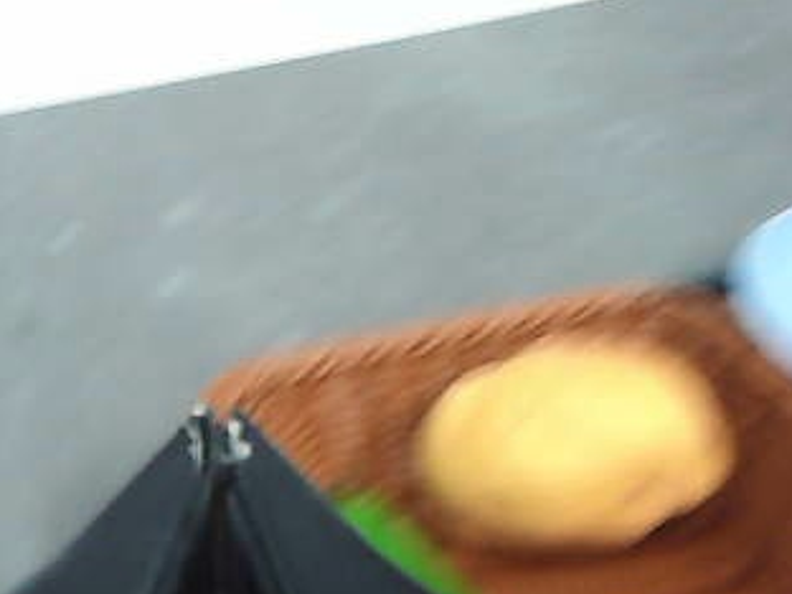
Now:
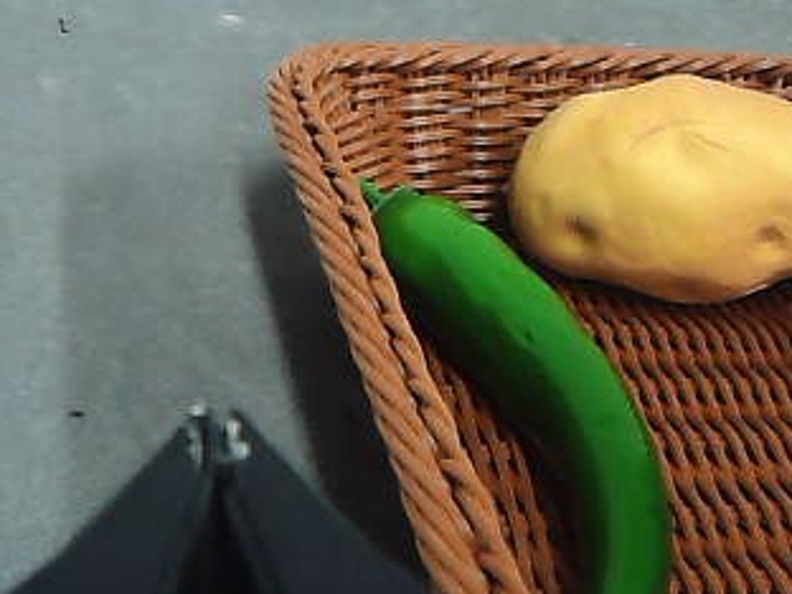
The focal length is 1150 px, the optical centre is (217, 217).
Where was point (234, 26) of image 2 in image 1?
[174, 294]
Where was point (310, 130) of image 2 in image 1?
hidden
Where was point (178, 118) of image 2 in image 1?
[133, 415]
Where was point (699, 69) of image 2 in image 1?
[567, 319]
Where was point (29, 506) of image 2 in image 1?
out of view
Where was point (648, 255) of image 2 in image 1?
[539, 528]
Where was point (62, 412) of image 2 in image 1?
out of view
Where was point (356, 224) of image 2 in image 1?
hidden
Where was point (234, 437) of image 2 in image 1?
on the gripper
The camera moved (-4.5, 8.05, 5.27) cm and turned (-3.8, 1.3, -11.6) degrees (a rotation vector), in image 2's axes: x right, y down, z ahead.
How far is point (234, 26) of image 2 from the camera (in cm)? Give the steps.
Match in image 1: (174, 294)
Lens distortion: small
With the camera's turn undone = (174, 294) rotated by (3.8, -1.3, 11.6) degrees = (141, 205)
Disparity in y = 205 - 26 = 179 px
Pixels from centre = 205 - 217 = -12 px
Depth = (focal length * move down - pixels from centre * move ahead) / disparity = (1150 * 8.05 - (-12) * 5.27) / 179 = (9257.5 - (-63.24)) / 179 = 9320.74 / 179 = 52.1 cm
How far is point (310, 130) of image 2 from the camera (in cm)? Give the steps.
Match in image 1: hidden, so can't triangulate
Estimated depth ~ 31.7 cm
